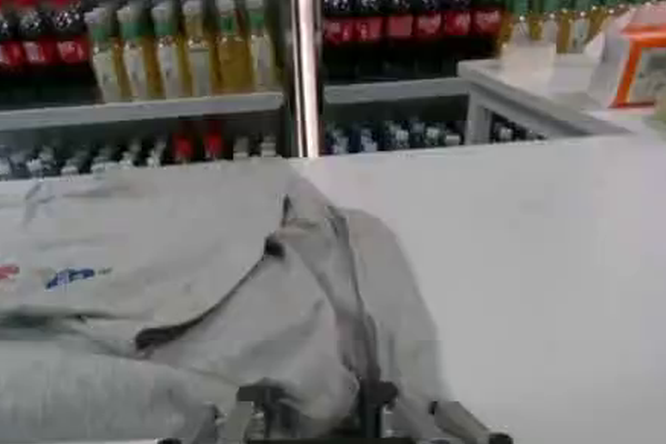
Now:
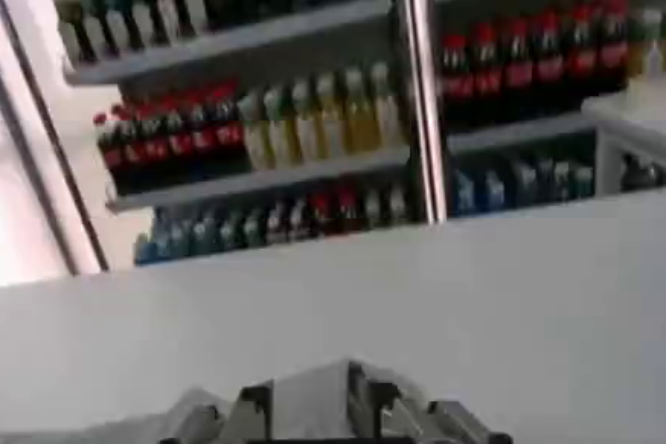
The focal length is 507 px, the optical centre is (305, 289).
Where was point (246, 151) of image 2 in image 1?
[93, 75]
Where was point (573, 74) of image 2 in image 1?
[450, 33]
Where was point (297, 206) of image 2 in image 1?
[156, 148]
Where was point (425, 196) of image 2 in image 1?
[298, 147]
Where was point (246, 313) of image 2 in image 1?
[69, 248]
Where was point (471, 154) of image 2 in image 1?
[347, 109]
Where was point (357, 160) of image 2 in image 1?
[226, 101]
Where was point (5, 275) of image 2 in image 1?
out of view
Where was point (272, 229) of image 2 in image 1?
hidden
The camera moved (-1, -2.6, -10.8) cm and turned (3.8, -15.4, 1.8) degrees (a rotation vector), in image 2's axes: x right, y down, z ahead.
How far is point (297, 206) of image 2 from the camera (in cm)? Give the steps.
In image 1: (156, 148)
Lens distortion: small
With the camera's turn undone = (156, 148) rotated by (-3.8, 15.4, -1.8) degrees = (294, 191)
Disparity in y = 191 - 206 = -15 px
Pixels from centre = 191 - 289 = -98 px
Depth = (focal length × move down - pixels from centre × move ahead) / disparity = (507 × (-2.6) - (-98) × (-10.8)) / (-15) = (-1318.2 - 1058.4) / (-15) = -2376.6 / (-15) = 158.4 cm
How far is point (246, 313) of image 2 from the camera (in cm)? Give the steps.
In image 1: (69, 248)
Lens distortion: small
With the camera's turn undone = (69, 248) rotated by (-3.8, 15.4, -1.8) degrees = (219, 289)
Disparity in x = 219 - 246 = -27 px
Pixels from centre = 219 - 305 = -86 px
Depth = (focal length × move right - pixels from centre × move ahead) / disparity = (507 × (-1) - (-86) × (-10.8)) / (-27) = (-507 - 928.8) / (-27) = -1435.8 / (-27) = 53.2 cm
